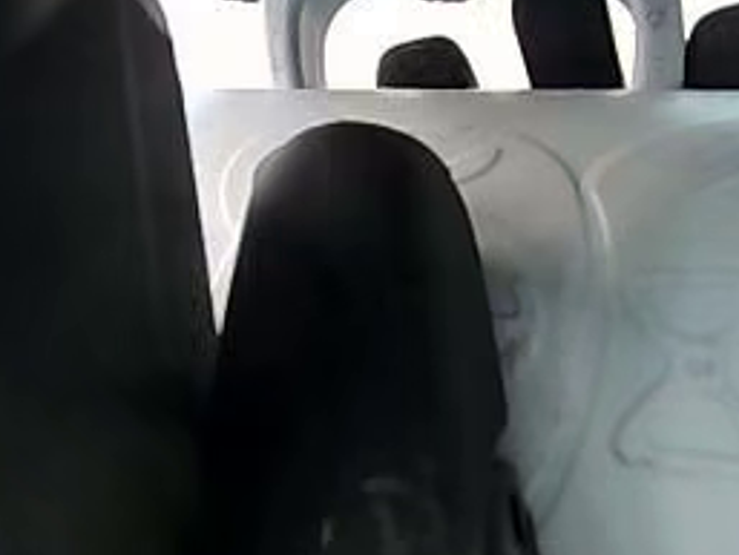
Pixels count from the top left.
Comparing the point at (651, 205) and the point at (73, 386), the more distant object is the point at (651, 205).
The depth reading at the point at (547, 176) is 0.083 m.
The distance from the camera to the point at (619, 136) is 0.084 m.
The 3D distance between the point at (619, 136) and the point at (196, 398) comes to 0.047 m.
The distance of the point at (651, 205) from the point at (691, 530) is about 0.027 m.
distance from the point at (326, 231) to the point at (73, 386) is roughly 0.022 m
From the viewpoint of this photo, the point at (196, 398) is 0.064 m away.
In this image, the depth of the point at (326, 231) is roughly 0.068 m.
